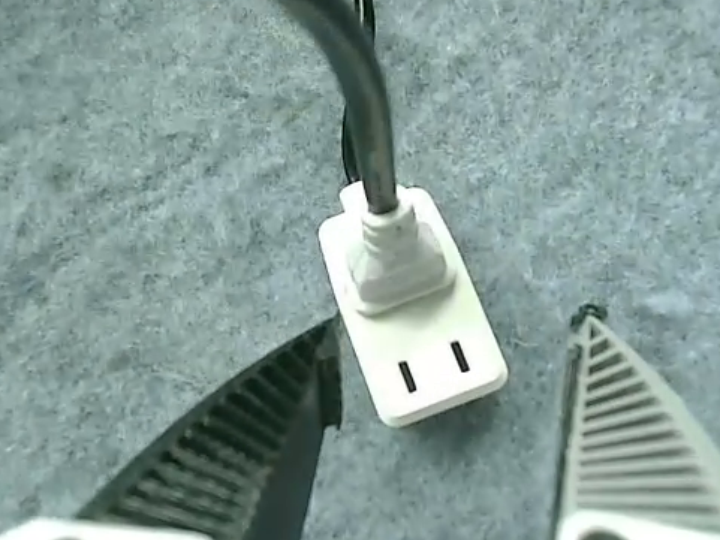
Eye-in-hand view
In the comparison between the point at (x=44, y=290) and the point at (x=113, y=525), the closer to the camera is the point at (x=113, y=525).
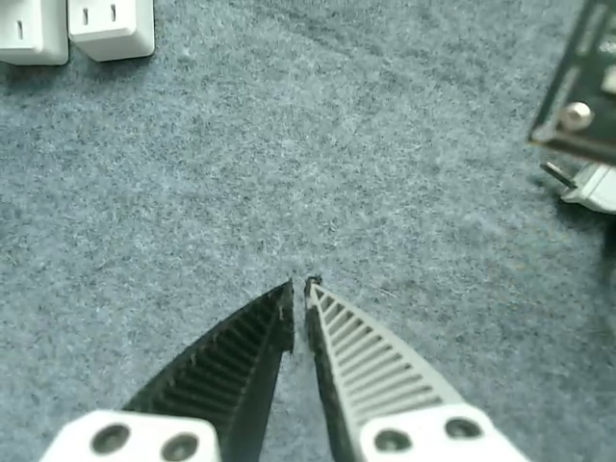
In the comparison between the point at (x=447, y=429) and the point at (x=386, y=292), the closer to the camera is the point at (x=447, y=429).
